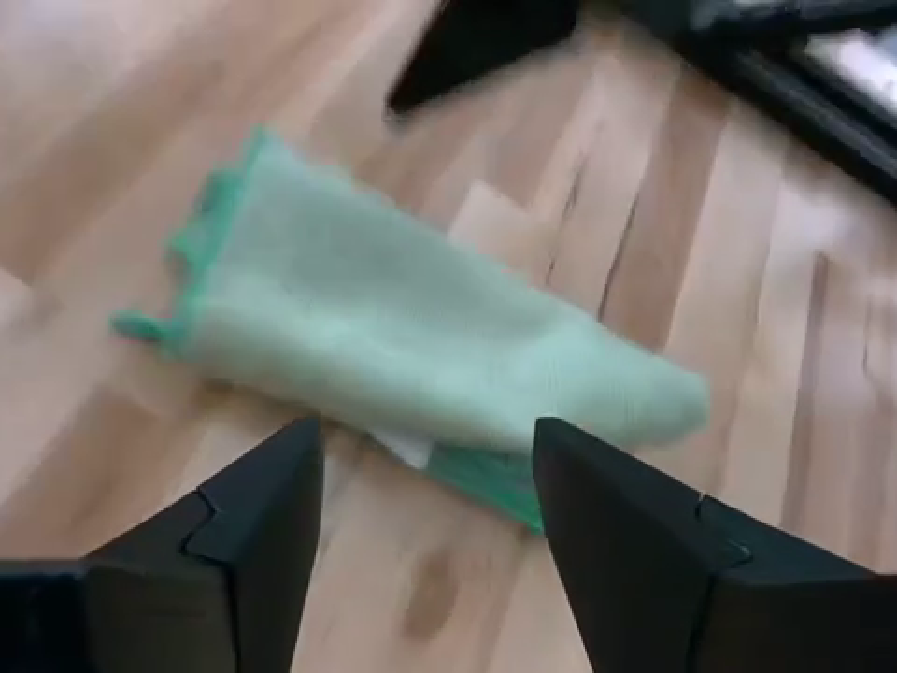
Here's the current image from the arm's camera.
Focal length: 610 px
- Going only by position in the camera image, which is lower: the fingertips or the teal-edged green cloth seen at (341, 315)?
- the fingertips
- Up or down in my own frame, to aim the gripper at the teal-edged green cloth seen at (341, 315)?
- down
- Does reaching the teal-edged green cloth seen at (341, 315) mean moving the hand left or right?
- left
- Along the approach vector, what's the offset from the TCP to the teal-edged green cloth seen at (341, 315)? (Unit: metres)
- 0.145 m
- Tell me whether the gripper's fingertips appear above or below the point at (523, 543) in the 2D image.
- above
